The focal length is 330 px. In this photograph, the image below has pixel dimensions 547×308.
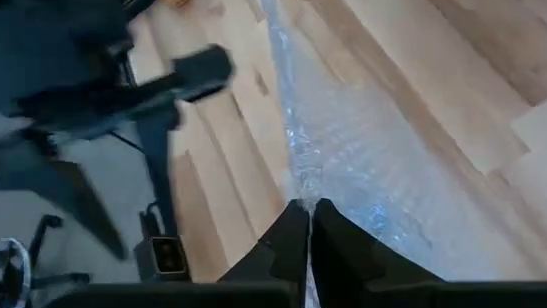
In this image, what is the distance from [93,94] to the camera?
0.190 m

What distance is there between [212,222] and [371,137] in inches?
8.14

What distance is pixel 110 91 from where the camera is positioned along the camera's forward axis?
0.194m

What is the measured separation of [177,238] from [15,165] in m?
0.235

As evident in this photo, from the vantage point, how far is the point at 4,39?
0.469 ft

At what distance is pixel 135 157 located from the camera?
474 mm

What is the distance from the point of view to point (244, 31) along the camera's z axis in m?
0.454

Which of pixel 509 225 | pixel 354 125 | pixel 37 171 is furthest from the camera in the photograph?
pixel 354 125

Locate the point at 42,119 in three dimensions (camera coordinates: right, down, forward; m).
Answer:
(-0.127, -0.019, 0.179)

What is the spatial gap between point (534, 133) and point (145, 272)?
39.4 centimetres

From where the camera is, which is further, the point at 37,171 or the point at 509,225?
the point at 509,225

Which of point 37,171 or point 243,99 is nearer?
point 37,171

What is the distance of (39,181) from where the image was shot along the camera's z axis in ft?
0.582

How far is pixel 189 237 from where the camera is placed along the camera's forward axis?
15.47 inches

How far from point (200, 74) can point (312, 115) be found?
0.623 ft

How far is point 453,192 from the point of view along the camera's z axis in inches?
11.25

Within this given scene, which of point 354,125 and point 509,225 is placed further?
point 354,125

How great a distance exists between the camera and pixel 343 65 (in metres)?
0.372

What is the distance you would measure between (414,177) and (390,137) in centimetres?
4.7

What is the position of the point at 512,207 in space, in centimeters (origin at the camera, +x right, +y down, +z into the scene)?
(20.0, 4.5, 26.3)

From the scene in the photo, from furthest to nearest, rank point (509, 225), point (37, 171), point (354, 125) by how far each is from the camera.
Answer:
point (354, 125) > point (509, 225) > point (37, 171)

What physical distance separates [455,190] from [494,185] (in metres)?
0.031

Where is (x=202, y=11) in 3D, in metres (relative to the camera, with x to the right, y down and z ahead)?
(-0.109, -0.220, 0.503)
